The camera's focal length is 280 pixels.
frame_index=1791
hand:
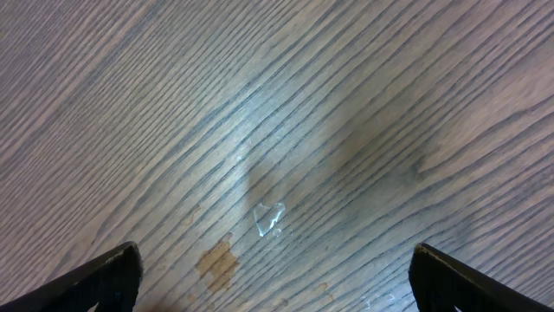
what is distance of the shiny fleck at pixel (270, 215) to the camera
7.9 inches.
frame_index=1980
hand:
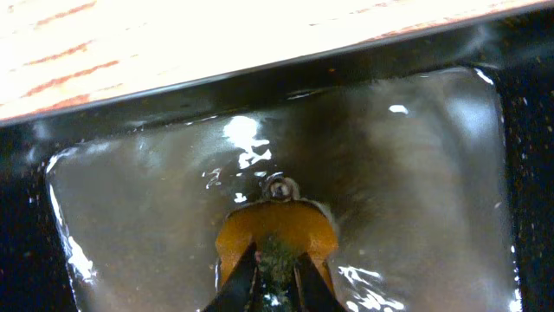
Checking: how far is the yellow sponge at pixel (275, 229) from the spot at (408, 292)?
2.4 inches.
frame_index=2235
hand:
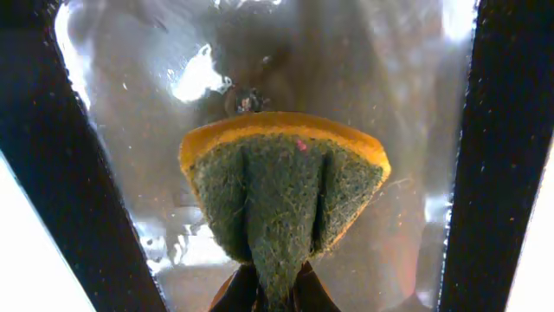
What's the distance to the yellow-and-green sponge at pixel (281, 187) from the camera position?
2.7 inches.
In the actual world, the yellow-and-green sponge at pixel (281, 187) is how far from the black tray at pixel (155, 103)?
3.2 inches.
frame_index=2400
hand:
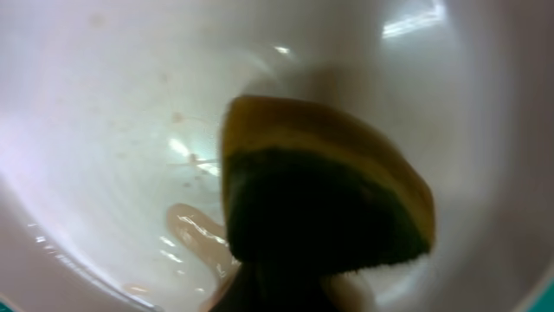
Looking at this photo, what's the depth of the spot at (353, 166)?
3.2 inches.
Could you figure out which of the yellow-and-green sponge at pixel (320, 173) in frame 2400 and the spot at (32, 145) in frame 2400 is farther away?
The spot at (32, 145) in frame 2400.
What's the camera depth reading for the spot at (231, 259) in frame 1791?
8.1 inches.
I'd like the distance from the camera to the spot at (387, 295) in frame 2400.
3.8 inches.
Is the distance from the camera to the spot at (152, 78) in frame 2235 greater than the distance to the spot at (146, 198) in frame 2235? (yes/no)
No.
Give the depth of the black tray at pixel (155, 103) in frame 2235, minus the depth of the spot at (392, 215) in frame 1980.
0.9 inches.
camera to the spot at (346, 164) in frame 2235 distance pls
2.8 inches.
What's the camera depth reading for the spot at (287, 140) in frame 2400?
3.2 inches.
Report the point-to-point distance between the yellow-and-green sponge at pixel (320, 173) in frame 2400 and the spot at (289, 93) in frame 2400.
1.0 inches.
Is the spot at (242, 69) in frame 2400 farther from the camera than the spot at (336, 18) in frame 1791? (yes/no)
No.
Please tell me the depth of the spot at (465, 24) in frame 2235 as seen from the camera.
4.5 inches.
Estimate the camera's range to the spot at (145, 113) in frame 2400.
3.4 inches.
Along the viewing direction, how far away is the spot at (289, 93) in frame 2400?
3.0 inches.
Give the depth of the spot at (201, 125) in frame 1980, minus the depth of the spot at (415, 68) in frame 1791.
-3.1 inches.
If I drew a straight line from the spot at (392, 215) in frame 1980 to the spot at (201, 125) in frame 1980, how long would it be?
3.0 inches.
